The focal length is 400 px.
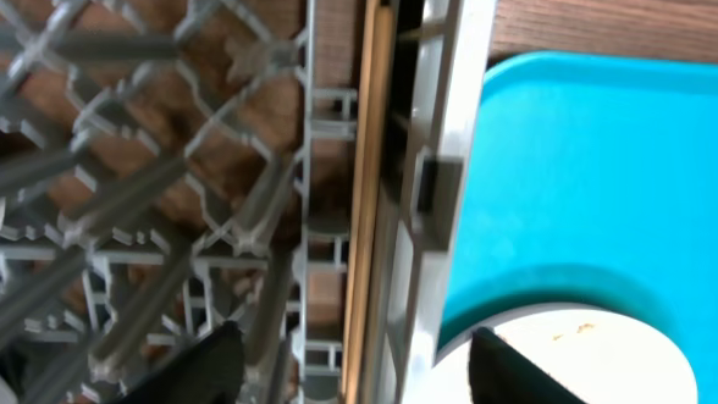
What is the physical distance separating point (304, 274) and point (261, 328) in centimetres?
6.0

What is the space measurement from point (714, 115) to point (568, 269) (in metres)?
0.112

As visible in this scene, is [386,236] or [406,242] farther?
[386,236]

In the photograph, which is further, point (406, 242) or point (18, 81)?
point (18, 81)

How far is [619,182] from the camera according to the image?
0.222 meters

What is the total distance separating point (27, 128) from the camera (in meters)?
0.180

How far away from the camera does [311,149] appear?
0.193 metres

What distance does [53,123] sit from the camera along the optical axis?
19.4 centimetres

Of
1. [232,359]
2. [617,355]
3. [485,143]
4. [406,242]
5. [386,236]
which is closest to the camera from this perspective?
[232,359]

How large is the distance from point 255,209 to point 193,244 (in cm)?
9.6

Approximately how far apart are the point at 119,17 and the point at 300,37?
0.084m

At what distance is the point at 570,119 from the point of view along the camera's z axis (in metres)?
0.207

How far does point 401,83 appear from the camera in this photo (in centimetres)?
17.4

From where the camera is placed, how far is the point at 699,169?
22.1 centimetres

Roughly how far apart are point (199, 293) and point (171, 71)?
11.6cm

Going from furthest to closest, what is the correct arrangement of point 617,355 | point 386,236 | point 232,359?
point 617,355, point 386,236, point 232,359

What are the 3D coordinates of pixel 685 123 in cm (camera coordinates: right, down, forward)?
(17.5, -4.2, 21.1)

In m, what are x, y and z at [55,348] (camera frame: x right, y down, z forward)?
(-0.173, 0.083, 0.223)

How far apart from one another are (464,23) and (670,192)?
0.205 metres

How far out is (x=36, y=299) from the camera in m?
0.171

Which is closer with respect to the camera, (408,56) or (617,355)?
(408,56)

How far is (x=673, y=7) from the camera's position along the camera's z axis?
7.50 inches

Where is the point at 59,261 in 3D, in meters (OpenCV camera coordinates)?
(-0.144, 0.029, 0.188)
